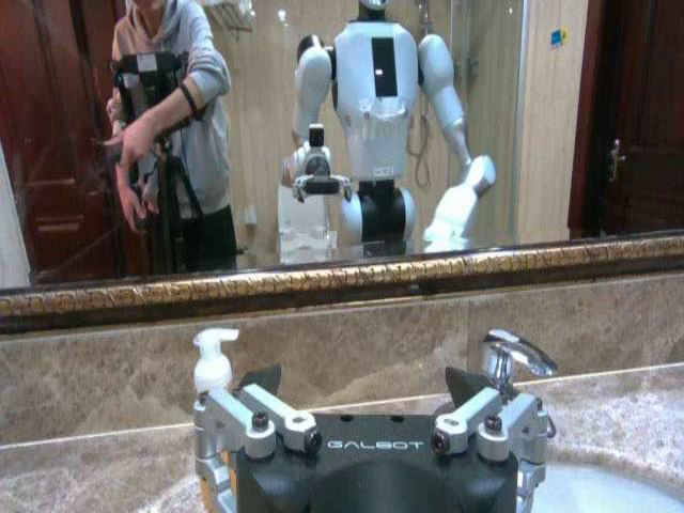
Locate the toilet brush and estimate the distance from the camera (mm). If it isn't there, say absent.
absent
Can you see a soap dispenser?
yes
